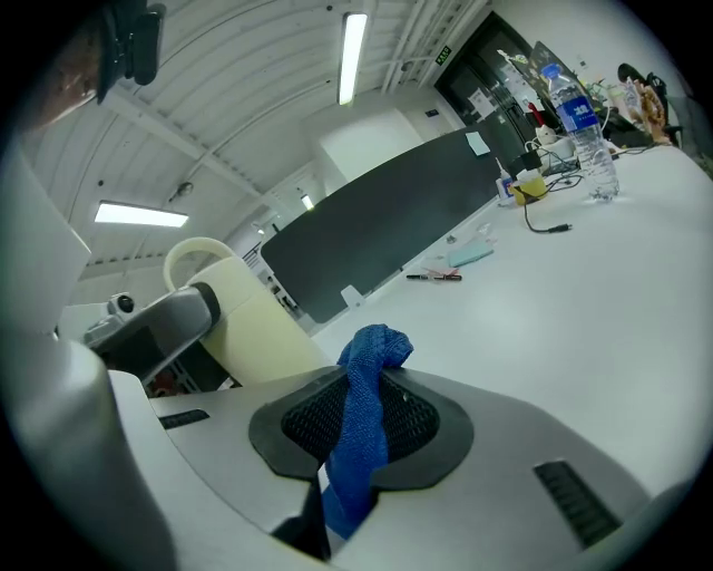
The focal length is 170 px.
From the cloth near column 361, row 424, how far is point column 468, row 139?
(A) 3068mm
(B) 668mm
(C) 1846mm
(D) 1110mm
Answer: (B)
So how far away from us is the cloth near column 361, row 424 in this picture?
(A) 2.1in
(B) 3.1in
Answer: (B)
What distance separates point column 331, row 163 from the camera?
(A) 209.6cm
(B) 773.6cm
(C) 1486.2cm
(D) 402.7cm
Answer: (A)
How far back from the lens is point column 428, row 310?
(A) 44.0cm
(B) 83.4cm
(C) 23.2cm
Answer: (C)
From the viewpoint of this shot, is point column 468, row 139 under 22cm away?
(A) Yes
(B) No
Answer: (B)
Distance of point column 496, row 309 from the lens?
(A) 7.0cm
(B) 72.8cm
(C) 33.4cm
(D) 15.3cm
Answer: (D)
